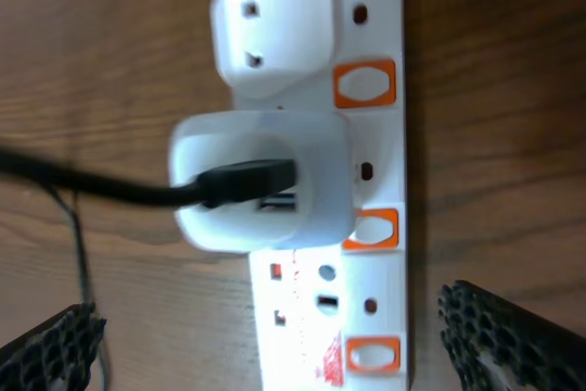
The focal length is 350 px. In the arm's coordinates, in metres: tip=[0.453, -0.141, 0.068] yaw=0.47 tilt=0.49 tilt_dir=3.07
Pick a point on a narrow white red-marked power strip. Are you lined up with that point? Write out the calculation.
Narrow white red-marked power strip: at (330, 289)
Going straight down, the gripper lands at: (312, 256)
Gap right in the picture ≈ 0.008 m
Gap up in the picture ≈ -0.013 m
Picture right, in the arm's axes = (cos(yaw), sin(yaw)) = (cos(0.47), sin(0.47)) = (0.892, 0.453)
Picture up, in the arm's axes = (-sin(yaw), cos(yaw)) = (-0.453, 0.892)
Move = gap right × picture right + gap up × picture up = 0.008 × (0.892, 0.453) + (-0.013) × (-0.453, 0.892) = (0.013, -0.008) m
New position = tip + move = (0.453, -0.141) + (0.013, -0.008) = (0.466, -0.149) m
Length of the move = √(0.013² + (-0.008)²) = 0.015 m
Lined up (within 0.02 m)? 0.015 < 0.02, so yes
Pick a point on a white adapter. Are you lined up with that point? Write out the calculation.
White adapter: at (304, 217)
Going straight down, the gripper lands at: (312, 256)
Gap right in the picture ≈ 0.006 m (measured parallel to the ground, though from here the point appears left of the landing spot)
Gap up in the picture ≈ 0.025 m
Picture right, in the arm's axes = (cos(yaw), sin(yaw)) = (cos(0.47), sin(0.47)) = (0.892, 0.453)
Picture up, in the arm's axes = (-sin(yaw), cos(yaw)) = (-0.453, 0.892)
Move = gap right × picture right + gap up × picture up = 0.006 × (0.892, 0.453) + 0.025 × (-0.453, 0.892) = (-0.006, 0.025) m
New position = tip + move = (0.453, -0.141) + (-0.006, 0.025) = (0.447, -0.116) m
Length of the move = √((-0.006)² + 0.025²) = 0.026 m
Lined up (within 0.02 m)? 0.026 ≥ 0.02, so no
